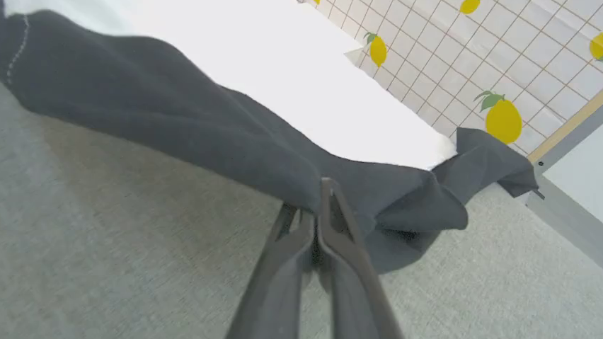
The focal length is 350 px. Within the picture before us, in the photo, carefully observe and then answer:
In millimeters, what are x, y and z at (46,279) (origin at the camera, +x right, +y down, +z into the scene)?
(-102, 44, 138)

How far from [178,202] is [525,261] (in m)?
0.24

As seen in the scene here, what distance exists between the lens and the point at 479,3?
686 millimetres

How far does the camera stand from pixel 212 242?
0.561ft

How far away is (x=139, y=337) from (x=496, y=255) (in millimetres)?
220

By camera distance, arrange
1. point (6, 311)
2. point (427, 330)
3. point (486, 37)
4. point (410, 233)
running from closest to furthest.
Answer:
point (6, 311)
point (427, 330)
point (410, 233)
point (486, 37)

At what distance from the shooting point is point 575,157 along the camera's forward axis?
2.808ft

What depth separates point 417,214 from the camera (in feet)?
0.71

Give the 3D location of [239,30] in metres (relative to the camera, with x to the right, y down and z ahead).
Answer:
(-0.060, -0.135, 0.331)

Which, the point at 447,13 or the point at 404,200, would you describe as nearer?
the point at 404,200

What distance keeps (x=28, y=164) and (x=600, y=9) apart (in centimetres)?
80.4

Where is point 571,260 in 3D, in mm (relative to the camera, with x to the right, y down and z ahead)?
(212, 72, 272)

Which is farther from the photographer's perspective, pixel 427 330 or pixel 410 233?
pixel 410 233

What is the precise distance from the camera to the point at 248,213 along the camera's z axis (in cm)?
18.9

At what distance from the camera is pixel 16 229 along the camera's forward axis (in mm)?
146

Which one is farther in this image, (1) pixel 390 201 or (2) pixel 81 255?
(1) pixel 390 201

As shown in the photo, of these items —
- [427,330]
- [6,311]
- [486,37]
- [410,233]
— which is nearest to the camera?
[6,311]

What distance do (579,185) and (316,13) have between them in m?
0.82

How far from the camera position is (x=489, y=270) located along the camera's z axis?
8.83 inches

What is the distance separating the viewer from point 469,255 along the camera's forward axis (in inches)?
8.93

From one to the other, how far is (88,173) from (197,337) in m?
0.10

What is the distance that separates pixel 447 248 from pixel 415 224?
31mm

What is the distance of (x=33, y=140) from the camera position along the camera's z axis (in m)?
0.18
